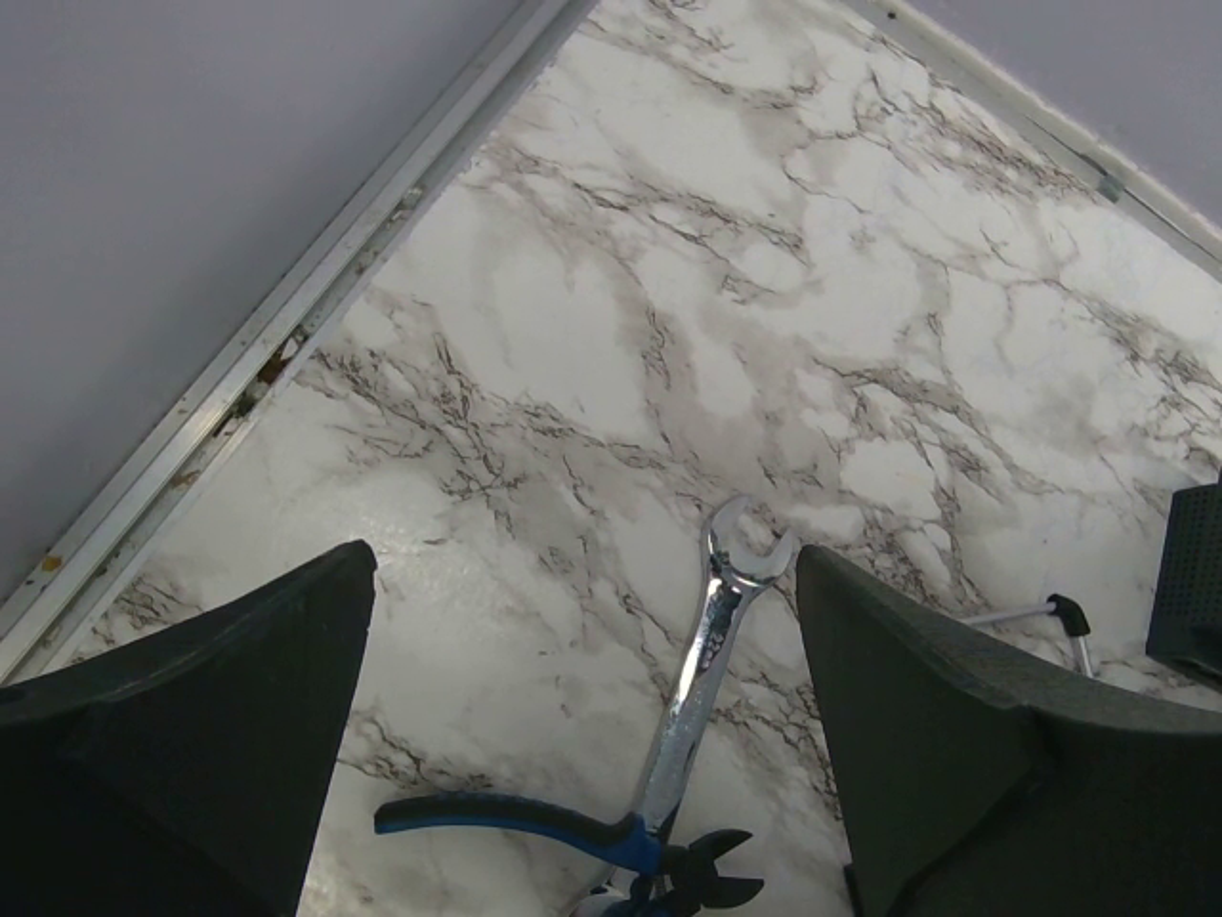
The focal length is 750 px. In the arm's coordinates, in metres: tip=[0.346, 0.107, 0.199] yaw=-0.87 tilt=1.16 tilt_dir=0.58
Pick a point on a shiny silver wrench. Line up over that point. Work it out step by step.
Shiny silver wrench: at (705, 652)
Going straight down, the gripper lands at: (490, 621)
Gap right in the picture ≈ 0.097 m
Gap up in the picture ≈ -0.012 m
Picture right, in the arm's axes = (cos(yaw), sin(yaw)) = (cos(-0.87), sin(-0.87)) = (0.645, -0.764)
Picture up, in the arm's axes = (-sin(yaw), cos(yaw)) = (0.764, 0.645)
Move = gap right * picture right + gap up * picture up = 0.097 * (0.645, -0.764) + (-0.012) * (0.764, 0.645) = (0.053, -0.082) m
New position = tip + move = (0.346, 0.107) + (0.053, -0.082) = (0.399, 0.025) m
Length of the move = sqrt(0.053^2 + (-0.082)^2) = 0.098 m
Lined up already (within 0.02 m)? 0.098 >= 0.02, so no
